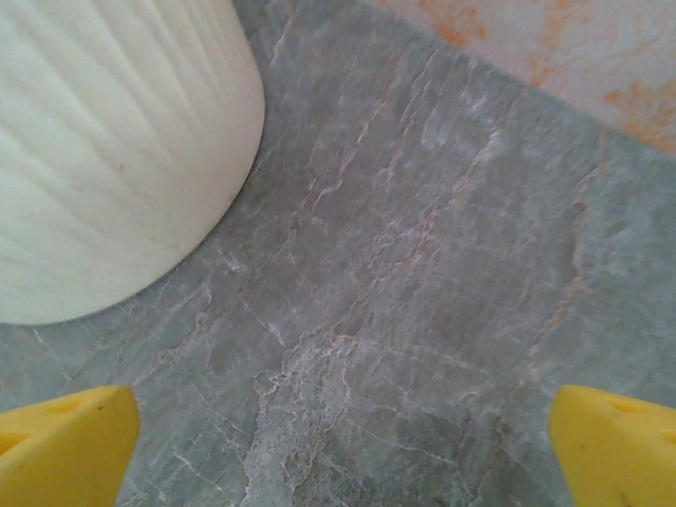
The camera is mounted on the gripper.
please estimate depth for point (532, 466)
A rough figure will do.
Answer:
Approx. 6 in
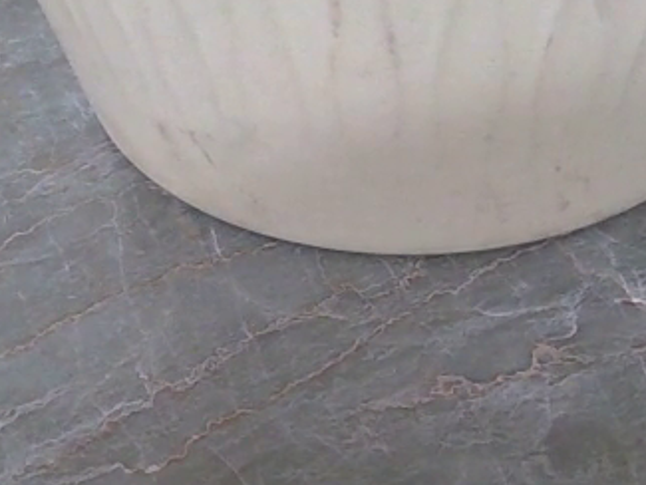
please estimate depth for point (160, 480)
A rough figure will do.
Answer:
Approx. 6 in
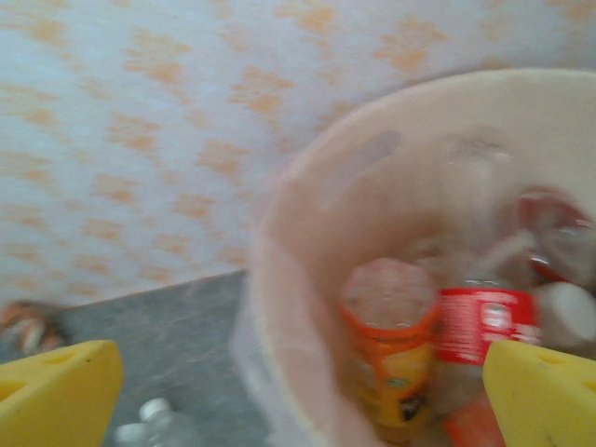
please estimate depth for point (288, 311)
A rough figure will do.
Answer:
Approx. 7 in
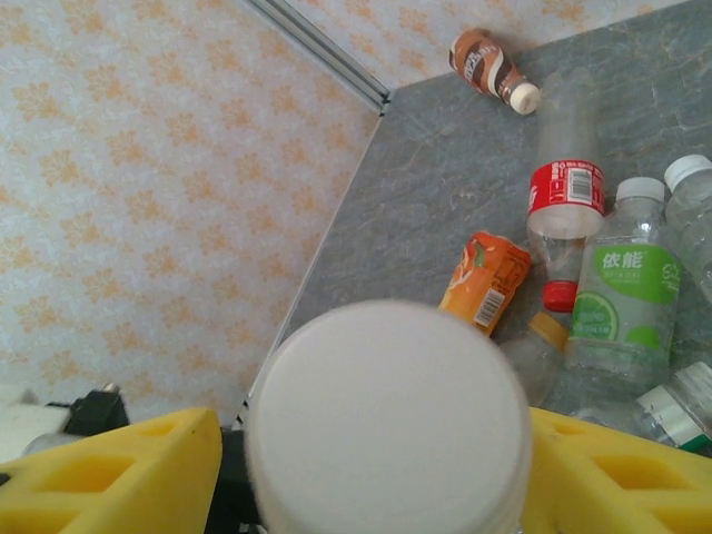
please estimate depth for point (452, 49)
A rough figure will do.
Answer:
Approx. 23 in
